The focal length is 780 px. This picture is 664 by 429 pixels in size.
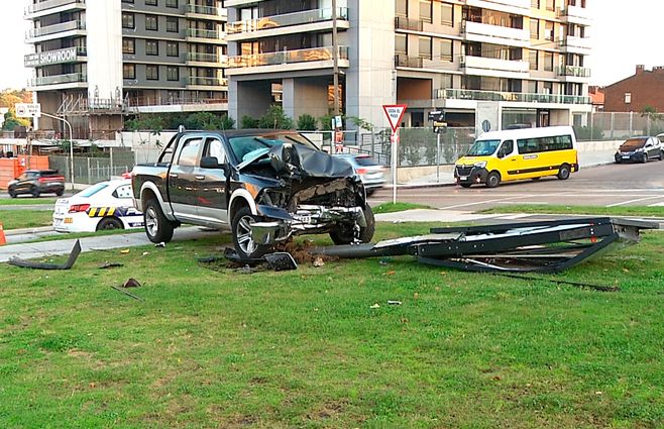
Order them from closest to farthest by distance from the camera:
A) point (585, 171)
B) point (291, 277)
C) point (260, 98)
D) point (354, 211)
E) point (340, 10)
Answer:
point (291, 277)
point (354, 211)
point (585, 171)
point (340, 10)
point (260, 98)

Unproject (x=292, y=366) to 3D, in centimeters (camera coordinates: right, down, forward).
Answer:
(-28, 109, 555)

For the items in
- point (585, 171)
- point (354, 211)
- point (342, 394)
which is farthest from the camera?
point (585, 171)

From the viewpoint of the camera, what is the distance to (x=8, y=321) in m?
7.32

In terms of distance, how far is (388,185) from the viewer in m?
38.4

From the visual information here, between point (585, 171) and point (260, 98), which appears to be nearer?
point (585, 171)

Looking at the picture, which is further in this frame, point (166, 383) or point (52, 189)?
point (52, 189)

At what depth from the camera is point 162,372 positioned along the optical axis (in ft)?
18.2

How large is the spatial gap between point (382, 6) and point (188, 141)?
156 feet

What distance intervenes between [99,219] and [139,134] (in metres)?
54.4

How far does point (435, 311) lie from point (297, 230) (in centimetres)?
365

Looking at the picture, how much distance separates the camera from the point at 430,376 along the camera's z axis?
5.21 meters

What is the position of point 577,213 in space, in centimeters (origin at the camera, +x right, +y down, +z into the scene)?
(568, -2, 1797)

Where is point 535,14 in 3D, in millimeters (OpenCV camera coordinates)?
(19586, -19245, 74875)

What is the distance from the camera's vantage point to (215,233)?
1444cm

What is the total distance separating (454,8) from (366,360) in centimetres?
6266

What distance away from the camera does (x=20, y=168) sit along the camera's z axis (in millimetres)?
59500

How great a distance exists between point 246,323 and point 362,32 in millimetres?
51227

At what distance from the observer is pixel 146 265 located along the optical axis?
10.6 metres

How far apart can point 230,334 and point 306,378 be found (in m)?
1.46

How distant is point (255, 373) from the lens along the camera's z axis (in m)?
5.41

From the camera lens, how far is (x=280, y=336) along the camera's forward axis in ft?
21.1

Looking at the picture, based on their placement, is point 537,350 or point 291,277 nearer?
point 537,350
